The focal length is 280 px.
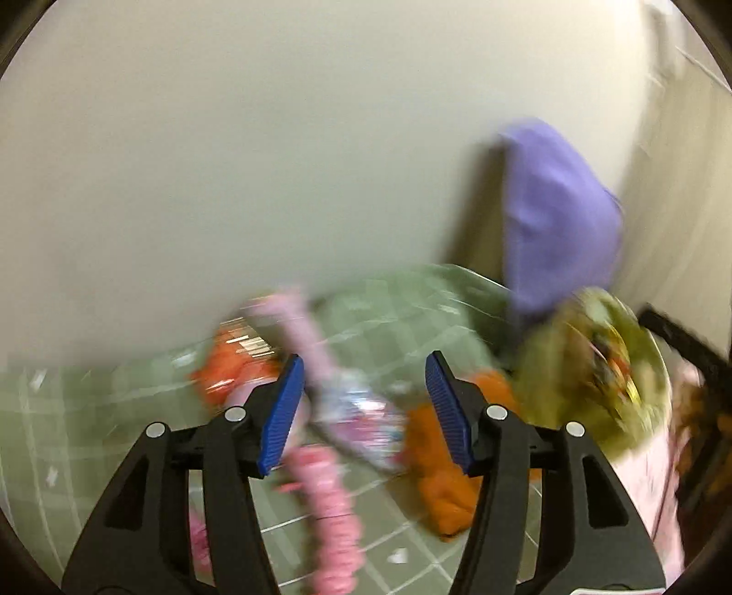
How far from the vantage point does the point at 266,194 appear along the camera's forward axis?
19.8 centimetres

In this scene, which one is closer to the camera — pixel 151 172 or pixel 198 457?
pixel 198 457

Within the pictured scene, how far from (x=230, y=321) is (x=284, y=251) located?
88 mm

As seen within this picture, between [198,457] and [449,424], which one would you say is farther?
[449,424]

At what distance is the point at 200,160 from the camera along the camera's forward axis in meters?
0.15

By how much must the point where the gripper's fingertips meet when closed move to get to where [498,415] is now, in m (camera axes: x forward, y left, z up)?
(-0.059, -0.041, -0.001)

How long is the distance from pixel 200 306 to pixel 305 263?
0.11 metres

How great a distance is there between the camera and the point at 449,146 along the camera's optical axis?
0.26m

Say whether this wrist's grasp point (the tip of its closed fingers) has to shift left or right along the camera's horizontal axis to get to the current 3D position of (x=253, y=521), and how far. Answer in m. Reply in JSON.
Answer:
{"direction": "left", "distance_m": 0.023}

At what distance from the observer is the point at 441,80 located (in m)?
0.20

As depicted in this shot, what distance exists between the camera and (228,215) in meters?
0.19

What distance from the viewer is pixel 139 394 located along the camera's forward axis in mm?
190

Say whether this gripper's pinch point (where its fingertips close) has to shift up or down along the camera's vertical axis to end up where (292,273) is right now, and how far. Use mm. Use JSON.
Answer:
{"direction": "up", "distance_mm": 55}

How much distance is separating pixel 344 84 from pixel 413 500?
0.35 metres

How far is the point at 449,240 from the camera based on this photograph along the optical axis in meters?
0.37

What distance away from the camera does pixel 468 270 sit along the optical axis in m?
0.34

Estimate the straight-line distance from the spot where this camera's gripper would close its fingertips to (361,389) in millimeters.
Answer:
124

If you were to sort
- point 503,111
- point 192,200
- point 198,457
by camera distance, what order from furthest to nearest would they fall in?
point 503,111 → point 192,200 → point 198,457

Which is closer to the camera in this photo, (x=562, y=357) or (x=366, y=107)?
(x=366, y=107)

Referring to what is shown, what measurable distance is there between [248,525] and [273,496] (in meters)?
0.19

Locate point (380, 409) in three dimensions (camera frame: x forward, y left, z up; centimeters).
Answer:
(24.4, -1.6, -10.5)

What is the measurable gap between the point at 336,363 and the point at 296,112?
0.21m

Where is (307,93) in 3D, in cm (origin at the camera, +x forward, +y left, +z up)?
(15.9, 4.0, 14.3)

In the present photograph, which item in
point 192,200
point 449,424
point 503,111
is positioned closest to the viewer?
point 449,424

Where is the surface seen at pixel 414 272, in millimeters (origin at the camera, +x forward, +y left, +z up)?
(333, -61, 28)

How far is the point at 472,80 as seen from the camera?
21.3 cm

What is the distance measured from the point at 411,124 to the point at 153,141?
0.21 meters
